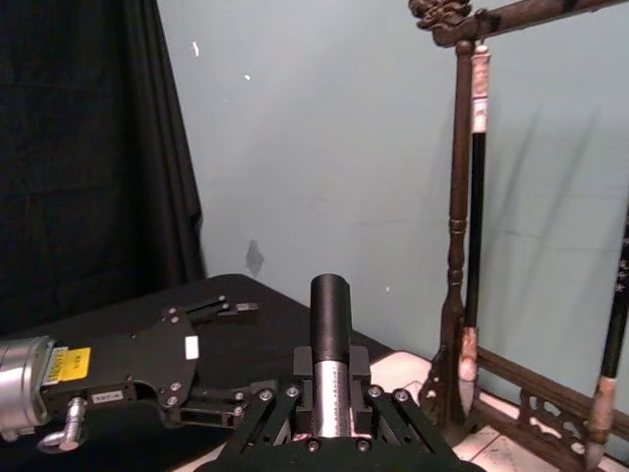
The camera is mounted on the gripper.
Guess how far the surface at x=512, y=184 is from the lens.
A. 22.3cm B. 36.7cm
B.
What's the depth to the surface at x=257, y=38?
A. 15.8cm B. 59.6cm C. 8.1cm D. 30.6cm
B.
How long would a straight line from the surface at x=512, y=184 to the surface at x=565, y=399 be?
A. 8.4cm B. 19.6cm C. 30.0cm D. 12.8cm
B.
